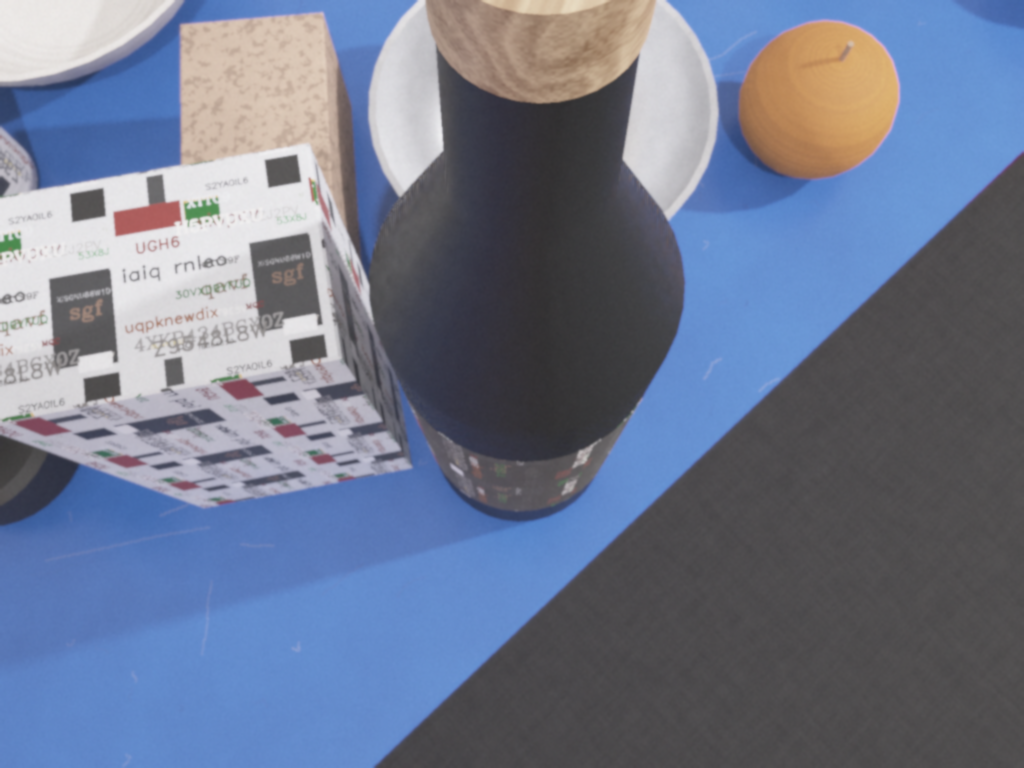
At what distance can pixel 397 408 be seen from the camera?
0.36 m

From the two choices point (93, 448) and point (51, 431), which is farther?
point (93, 448)

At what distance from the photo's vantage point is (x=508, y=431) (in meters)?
0.20

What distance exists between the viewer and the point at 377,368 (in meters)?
0.31

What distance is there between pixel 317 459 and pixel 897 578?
0.87m

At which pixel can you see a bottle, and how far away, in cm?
[528,254], 15.7 cm

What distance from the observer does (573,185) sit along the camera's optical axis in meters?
0.14

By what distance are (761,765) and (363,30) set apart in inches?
33.64

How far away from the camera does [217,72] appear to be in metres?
0.36

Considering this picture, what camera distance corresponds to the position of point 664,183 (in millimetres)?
395

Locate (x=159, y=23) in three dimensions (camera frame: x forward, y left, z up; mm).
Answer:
(398, 159, 163)

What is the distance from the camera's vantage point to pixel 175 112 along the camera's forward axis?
17.02 inches

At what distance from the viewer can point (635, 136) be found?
0.42 meters

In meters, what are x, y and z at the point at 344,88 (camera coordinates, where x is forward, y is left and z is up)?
(0.412, 0.078, 0.138)

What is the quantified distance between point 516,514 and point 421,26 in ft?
0.71

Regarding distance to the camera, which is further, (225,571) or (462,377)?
(225,571)

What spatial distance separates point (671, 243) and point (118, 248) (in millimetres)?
143

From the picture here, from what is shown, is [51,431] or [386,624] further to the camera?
[386,624]
